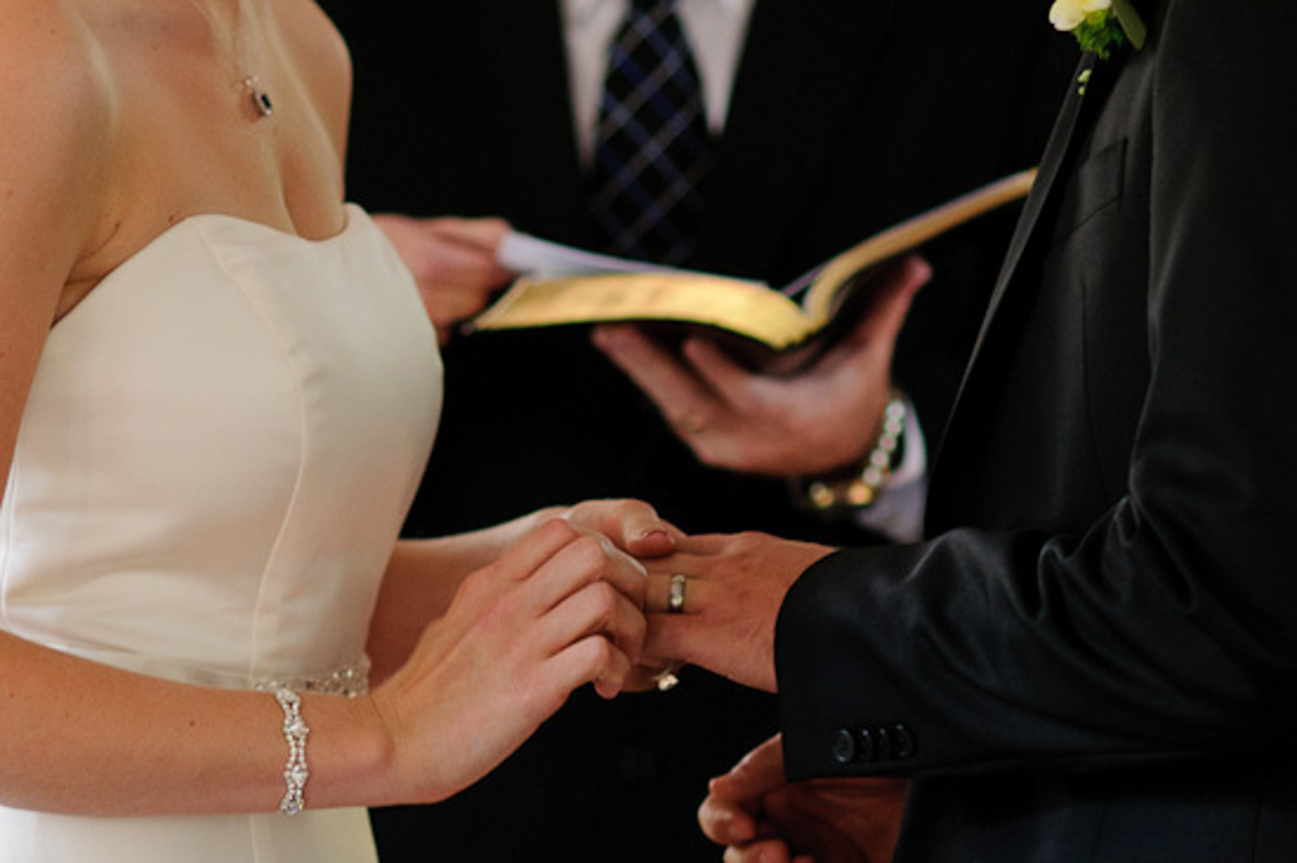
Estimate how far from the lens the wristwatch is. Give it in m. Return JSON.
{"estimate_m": 1.84}
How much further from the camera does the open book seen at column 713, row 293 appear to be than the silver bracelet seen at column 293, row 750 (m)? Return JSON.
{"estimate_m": 0.37}
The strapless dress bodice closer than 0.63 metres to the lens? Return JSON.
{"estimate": false}
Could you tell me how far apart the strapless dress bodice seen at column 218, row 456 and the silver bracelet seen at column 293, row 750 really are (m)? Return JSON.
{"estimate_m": 0.14}
